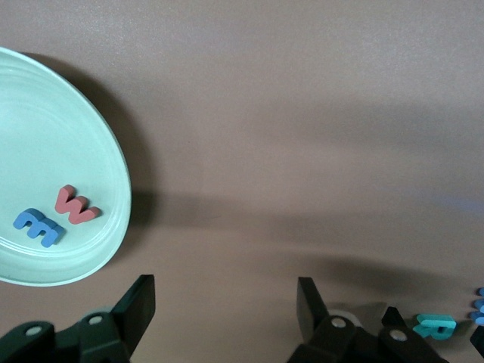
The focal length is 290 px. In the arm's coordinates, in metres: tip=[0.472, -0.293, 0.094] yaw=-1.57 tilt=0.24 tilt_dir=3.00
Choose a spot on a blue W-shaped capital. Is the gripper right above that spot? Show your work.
Blue W-shaped capital: pixel (31, 215)
Where the gripper would land: (236, 217)
Gap right in the picture ≈ -0.179 m
Gap up in the picture ≈ 0.007 m
Picture right, in the arm's axes = (cos(yaw), sin(yaw)) = (cos(-1.57), sin(-1.57)) = (0.001, -1.000)
Picture up, in the arm's axes = (-sin(yaw), cos(yaw)) = (1.000, 0.001)
Move = gap right × picture right + gap up × picture up = -0.179 × (0.001, -1.000) + 0.007 × (1.000, 0.001) = (0.007, 0.179) m
Goal = tip + move = (0.472, -0.293) + (0.007, 0.179) = (0.479, -0.114) m
Distance to move = √(0.007² + 0.179²) = 0.179 m
Lined up (within 0.02 m)? 0.179 ≥ 0.02, so no
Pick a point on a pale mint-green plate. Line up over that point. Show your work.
Pale mint-green plate: pixel (57, 143)
Where the gripper would land: (236, 217)
Gap right in the picture ≈ -0.145 m
Gap up in the picture ≈ 0.069 m
Picture right, in the arm's axes = (cos(yaw), sin(yaw)) = (cos(-1.57), sin(-1.57)) = (0.001, -1.000)
Picture up, in the arm's axes = (-sin(yaw), cos(yaw)) = (1.000, 0.001)
Move = gap right × picture right + gap up × picture up = -0.145 × (0.001, -1.000) + 0.069 × (1.000, 0.001) = (0.069, 0.145) m
Goal = tip + move = (0.472, -0.293) + (0.069, 0.145) = (0.541, -0.148) m
Distance to move = √(0.069² + 0.145²) = 0.161 m
Already lined up (within 0.02 m)? 0.161 ≥ 0.02, so no
